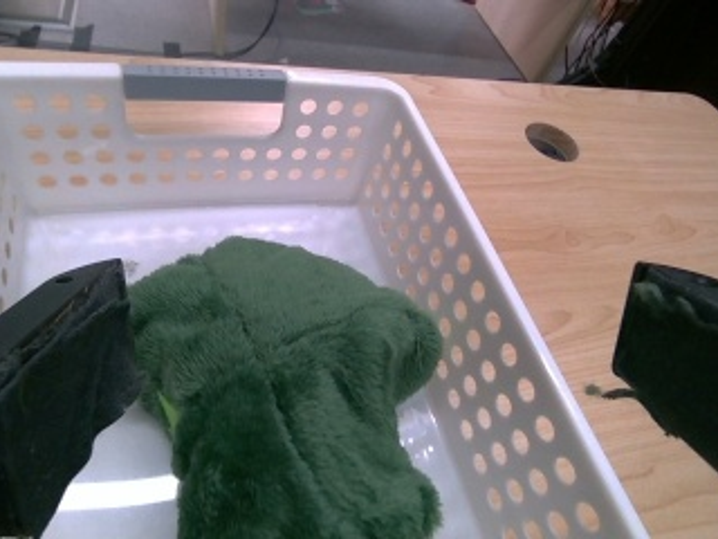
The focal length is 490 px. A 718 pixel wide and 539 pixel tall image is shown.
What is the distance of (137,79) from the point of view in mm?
219

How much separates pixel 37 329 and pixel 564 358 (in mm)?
289

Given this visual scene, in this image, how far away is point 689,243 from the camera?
1.306ft

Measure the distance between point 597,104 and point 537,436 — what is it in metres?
0.415

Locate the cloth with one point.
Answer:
(283, 382)

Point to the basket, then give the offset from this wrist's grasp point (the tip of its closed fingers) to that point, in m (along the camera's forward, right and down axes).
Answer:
[209,84], offset (0.118, -0.074, -0.098)

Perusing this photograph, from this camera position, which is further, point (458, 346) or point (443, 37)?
point (443, 37)

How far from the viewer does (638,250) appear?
1.231ft

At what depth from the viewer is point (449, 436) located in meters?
0.238

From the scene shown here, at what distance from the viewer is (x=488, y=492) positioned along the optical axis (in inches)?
8.51

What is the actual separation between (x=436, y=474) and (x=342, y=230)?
0.490 ft

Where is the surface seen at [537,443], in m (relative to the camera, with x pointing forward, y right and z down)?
(0.189, 0.067, 0.066)

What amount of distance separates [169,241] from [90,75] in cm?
9.2

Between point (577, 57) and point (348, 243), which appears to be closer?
point (348, 243)

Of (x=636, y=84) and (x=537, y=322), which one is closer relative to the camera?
(x=537, y=322)

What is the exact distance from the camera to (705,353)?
0.253ft

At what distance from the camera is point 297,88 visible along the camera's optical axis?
25.0cm

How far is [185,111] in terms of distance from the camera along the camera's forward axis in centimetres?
33.0

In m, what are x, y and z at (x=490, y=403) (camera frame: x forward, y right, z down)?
(0.212, 0.055, 0.057)
